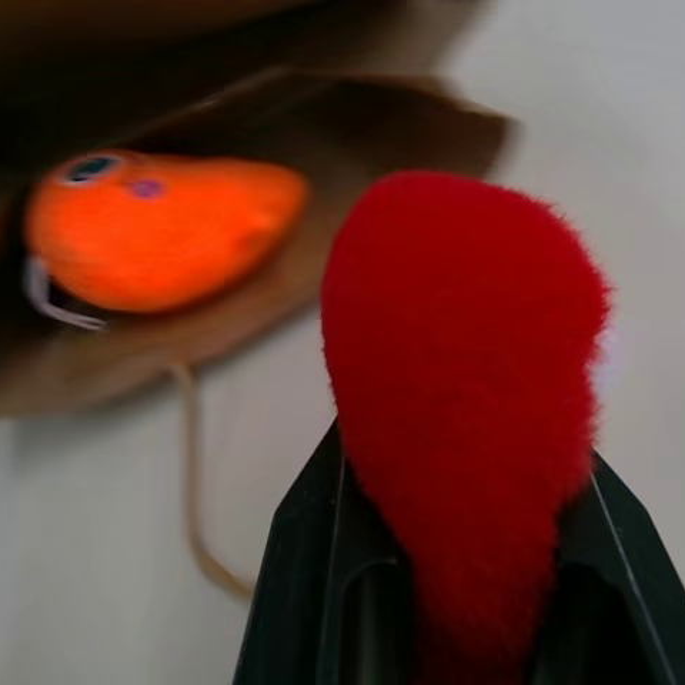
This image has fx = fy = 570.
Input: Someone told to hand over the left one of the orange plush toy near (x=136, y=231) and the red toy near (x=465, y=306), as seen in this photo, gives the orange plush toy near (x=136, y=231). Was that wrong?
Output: no
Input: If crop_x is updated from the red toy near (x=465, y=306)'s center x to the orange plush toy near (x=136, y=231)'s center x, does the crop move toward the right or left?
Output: left
